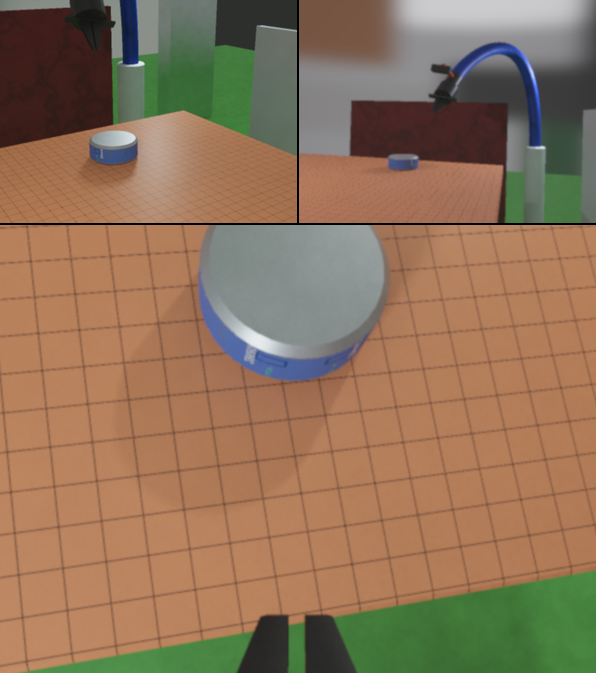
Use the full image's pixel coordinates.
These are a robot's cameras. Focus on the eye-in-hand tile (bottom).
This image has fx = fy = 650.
sideways offset of the can from fingertips - left by 0.001 meters
the can forward separation from the fingertips along the gripper's axis - 0.192 meters
